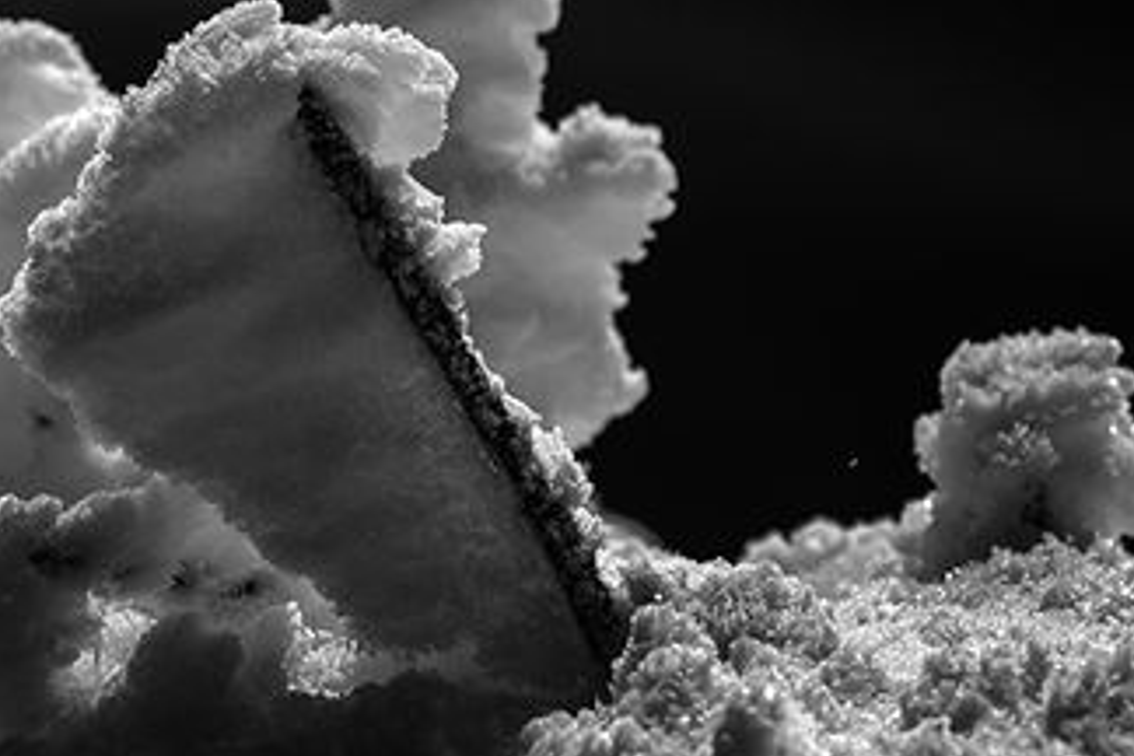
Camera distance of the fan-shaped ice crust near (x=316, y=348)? Maybe 41.9 centimeters.
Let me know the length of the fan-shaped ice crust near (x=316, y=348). 6.5 centimeters.
